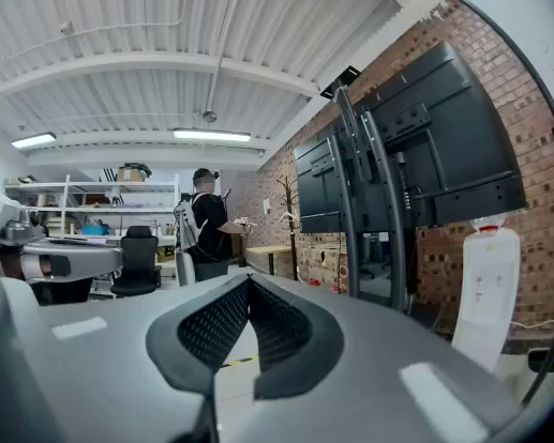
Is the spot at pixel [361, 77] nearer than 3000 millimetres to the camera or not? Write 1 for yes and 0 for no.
1

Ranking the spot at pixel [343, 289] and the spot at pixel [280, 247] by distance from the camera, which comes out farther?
The farther one is the spot at pixel [280, 247].

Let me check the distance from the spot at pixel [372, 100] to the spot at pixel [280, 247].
roughly 2202 millimetres

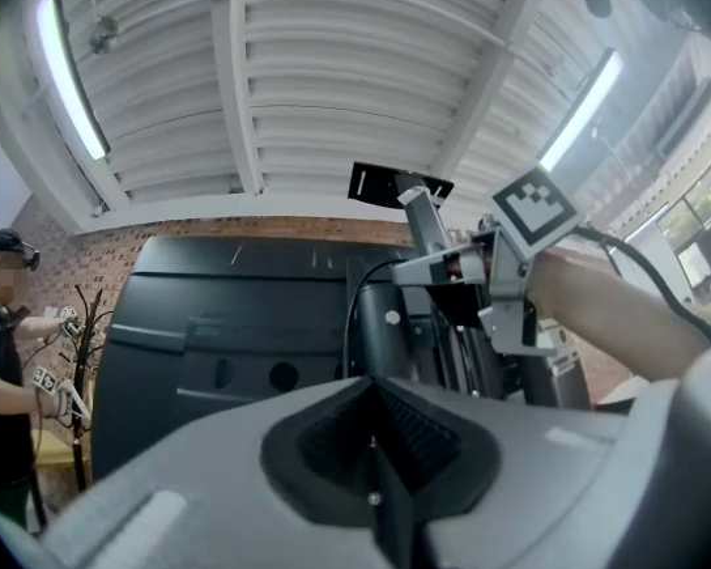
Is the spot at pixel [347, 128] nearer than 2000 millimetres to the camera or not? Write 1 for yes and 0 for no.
1

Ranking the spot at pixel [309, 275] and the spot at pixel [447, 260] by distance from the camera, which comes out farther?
The farther one is the spot at pixel [309, 275].

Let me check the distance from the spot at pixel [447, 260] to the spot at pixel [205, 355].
roughly 252 millimetres

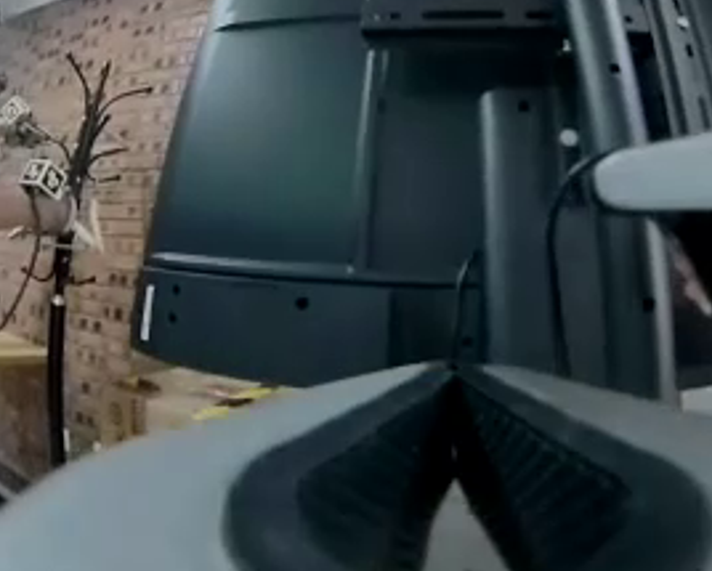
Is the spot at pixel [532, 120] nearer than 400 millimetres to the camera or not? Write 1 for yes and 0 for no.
1

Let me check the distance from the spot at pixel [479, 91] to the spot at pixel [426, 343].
roughly 254 millimetres

